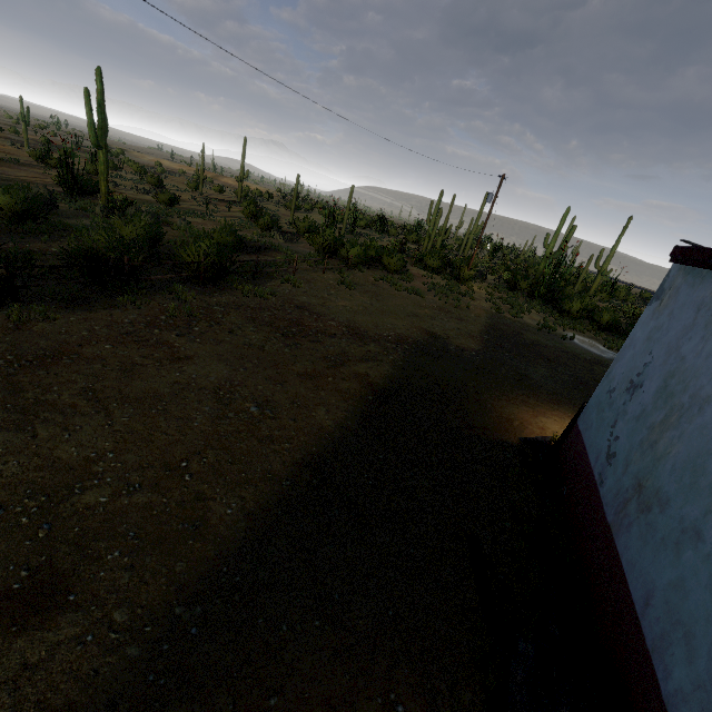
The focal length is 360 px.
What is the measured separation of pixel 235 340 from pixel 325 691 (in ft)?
23.4

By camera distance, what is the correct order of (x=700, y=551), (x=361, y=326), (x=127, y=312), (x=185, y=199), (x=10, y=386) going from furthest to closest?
(x=185, y=199) > (x=361, y=326) > (x=127, y=312) > (x=10, y=386) > (x=700, y=551)

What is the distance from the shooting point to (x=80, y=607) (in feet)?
10.2

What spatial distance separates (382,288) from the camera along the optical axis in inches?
753

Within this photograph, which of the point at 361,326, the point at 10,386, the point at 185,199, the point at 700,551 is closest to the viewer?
the point at 700,551

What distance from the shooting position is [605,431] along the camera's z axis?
5688 mm

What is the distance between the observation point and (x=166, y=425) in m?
5.37

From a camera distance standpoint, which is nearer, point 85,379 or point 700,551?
point 700,551

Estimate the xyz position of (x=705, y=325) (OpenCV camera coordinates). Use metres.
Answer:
(4.20, -0.37, 4.27)

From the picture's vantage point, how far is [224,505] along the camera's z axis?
440 cm

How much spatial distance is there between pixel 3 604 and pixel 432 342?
1131cm

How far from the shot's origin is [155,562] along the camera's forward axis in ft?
11.8

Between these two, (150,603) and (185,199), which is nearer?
(150,603)

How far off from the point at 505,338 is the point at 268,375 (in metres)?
12.2

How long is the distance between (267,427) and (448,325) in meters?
11.4

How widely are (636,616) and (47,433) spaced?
23.3ft

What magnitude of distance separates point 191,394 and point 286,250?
1648 cm

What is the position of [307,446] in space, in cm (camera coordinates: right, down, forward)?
(-79, 147, 578)

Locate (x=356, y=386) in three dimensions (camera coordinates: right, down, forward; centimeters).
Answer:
(1, 68, 793)

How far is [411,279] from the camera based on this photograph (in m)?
22.7

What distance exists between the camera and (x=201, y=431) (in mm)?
5496

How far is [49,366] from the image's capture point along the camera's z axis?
6184 mm

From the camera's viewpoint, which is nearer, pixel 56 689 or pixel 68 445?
pixel 56 689
